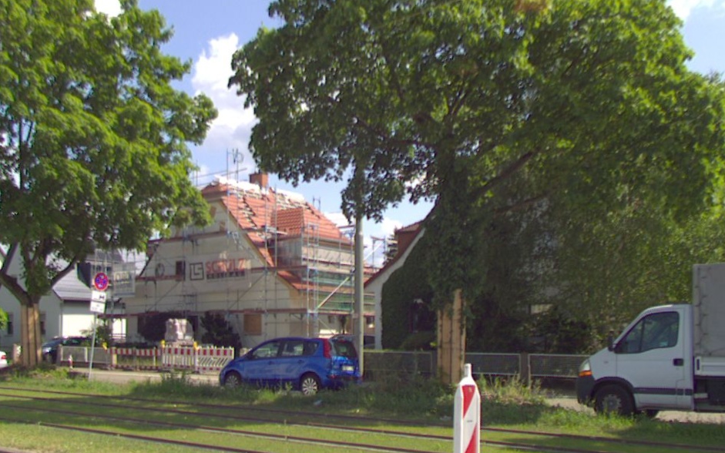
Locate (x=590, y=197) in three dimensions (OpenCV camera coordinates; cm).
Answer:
(413, -48, 1489)

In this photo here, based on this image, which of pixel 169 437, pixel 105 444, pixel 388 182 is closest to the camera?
pixel 105 444

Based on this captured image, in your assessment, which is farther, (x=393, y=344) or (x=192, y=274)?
(x=192, y=274)

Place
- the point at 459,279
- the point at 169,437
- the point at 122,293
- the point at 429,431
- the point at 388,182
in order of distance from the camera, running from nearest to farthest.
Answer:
the point at 169,437
the point at 429,431
the point at 459,279
the point at 388,182
the point at 122,293

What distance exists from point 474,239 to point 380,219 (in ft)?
11.7

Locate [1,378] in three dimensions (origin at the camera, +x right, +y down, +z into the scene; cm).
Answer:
(-1249, 505, 2505)

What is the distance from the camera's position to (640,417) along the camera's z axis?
13550 mm

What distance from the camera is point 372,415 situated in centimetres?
1475

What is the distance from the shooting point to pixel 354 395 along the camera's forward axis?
669 inches

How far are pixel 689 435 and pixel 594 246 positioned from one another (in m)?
10.7

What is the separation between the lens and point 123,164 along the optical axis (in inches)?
956

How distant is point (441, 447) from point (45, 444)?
5.38 m

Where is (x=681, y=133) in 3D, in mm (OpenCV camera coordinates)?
(5489, -1513, 14411)

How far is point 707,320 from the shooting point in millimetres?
13866

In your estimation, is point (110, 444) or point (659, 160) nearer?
point (110, 444)

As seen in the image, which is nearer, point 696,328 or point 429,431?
point 429,431

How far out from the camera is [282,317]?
122ft

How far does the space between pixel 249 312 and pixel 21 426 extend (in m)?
26.0

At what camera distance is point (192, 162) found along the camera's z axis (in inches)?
1125

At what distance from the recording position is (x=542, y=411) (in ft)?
47.5

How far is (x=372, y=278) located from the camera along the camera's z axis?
40.2 metres

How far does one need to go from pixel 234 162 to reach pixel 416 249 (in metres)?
11.8

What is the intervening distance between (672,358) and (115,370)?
88.2 feet
